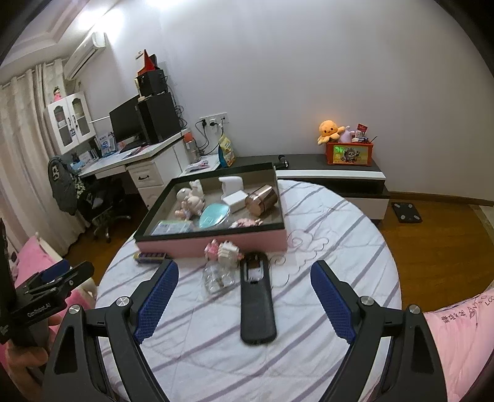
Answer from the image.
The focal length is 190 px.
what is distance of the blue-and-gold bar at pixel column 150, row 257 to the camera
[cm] 32.3
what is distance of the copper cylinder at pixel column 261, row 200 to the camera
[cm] 36.2
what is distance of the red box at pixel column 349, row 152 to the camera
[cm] 106.2
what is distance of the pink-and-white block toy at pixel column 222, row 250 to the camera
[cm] 27.7
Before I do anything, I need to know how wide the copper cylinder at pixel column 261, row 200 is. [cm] 4.4
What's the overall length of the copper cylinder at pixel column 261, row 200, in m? 0.066
